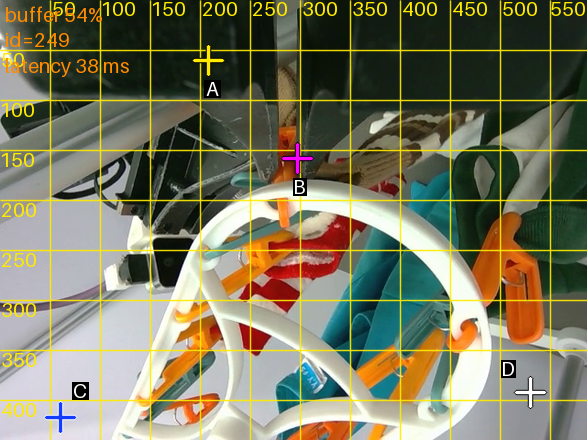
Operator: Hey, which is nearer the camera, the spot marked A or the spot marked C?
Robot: the spot marked A
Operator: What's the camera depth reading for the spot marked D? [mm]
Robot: approximately 603 millimetres
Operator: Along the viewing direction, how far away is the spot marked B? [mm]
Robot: approximately 118 millimetres
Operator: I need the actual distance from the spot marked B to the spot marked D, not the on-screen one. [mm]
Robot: approximately 709 millimetres
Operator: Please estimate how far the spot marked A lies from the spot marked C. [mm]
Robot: approximately 965 millimetres
